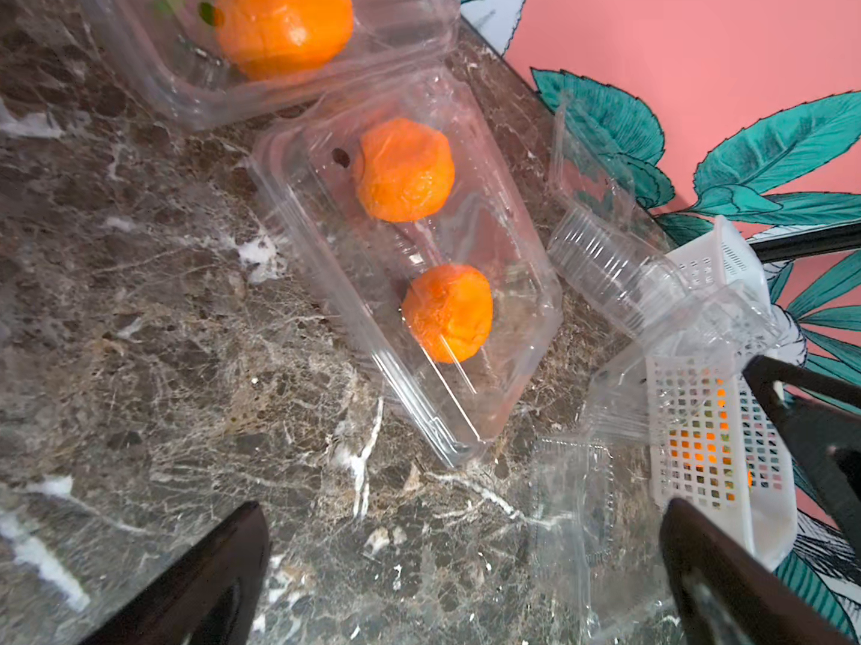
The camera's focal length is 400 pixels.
can u tell if the container @ column 364, row 256 is left or right of gripper
left
So if I just push forward from here, do I pass within 4.7 centimetres of the orange @ column 448, row 309?
yes
would 6.3 centimetres of forward travel leave the gripper short of the orange @ column 448, row 309
yes
Please estimate how far the container @ column 364, row 256 lies ahead of the gripper tips along its pointing axis. Measure in centimetres. Roughly is fine. Just the number.
17
